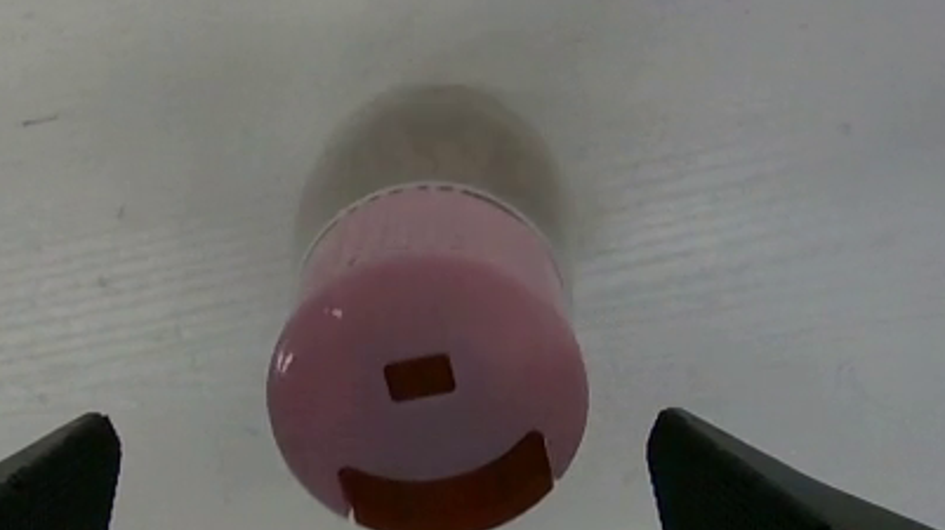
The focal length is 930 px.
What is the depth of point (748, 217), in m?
0.228
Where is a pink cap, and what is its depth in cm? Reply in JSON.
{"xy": [430, 392], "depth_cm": 13.1}
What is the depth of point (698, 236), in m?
0.231
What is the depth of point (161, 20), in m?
0.220
